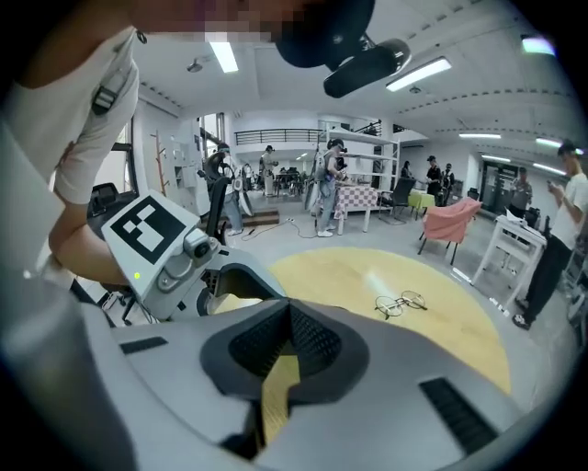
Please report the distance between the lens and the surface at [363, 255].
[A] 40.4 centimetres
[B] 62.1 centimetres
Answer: [A]
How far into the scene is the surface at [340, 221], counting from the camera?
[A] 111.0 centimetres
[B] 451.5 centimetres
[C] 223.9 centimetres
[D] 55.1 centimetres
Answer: [C]
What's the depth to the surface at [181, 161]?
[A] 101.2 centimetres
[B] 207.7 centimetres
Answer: [B]
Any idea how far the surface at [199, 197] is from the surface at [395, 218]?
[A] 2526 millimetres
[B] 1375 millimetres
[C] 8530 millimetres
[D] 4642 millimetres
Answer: [D]
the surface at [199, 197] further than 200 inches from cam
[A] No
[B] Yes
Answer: [A]
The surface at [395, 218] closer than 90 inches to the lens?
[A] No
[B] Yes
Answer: [A]
